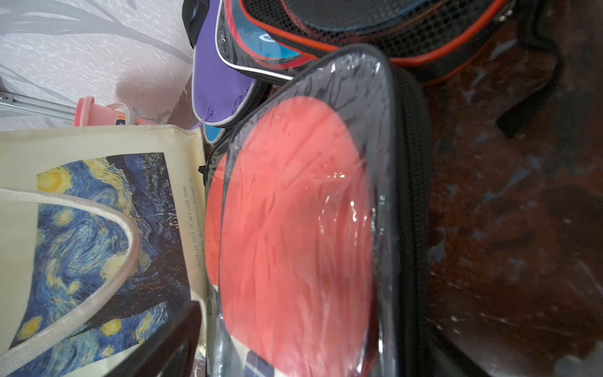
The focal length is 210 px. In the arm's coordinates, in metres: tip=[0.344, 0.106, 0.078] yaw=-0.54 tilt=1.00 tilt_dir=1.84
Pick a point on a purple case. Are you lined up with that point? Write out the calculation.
Purple case: at (227, 93)
Spot straight below the gripper: (375, 283)
Gap right in the image ≈ -0.143 m
Gap up in the image ≈ 0.173 m
Image right, in the arm's axes = (cos(yaw), sin(yaw)) = (cos(-0.54), sin(-0.54)) = (0.858, -0.514)
Image up, in the arm's axes = (-sin(yaw), cos(yaw)) = (0.514, 0.858)
Move = gap right × image right + gap up × image up = -0.143 × (0.858, -0.514) + 0.173 × (0.514, 0.858) = (-0.034, 0.222) m
New position = tip + move = (0.344, 0.106) + (-0.034, 0.222) = (0.310, 0.328) m
Distance to move = √((-0.034)² + 0.222²) = 0.225 m
Lined up (within 0.02 m)? 0.225 ≥ 0.02, so no
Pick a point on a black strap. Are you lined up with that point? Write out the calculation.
Black strap: at (520, 114)
Spot straight below the gripper: (375, 283)
Gap right in the image ≈ 0.076 m
Gap up in the image ≈ 0.083 m
Image right, in the arm's axes = (cos(yaw), sin(yaw)) = (cos(-0.54), sin(-0.54)) = (0.858, -0.514)
Image up, in the arm's axes = (-sin(yaw), cos(yaw)) = (0.514, 0.858)
Move = gap right × image right + gap up × image up = 0.076 × (0.858, -0.514) + 0.083 × (0.514, 0.858) = (0.108, 0.032) m
New position = tip + move = (0.344, 0.106) + (0.108, 0.032) = (0.452, 0.138) m
Distance to move = √(0.108² + 0.032²) = 0.113 m
Lined up (within 0.02 m)? 0.113 ≥ 0.02, so no
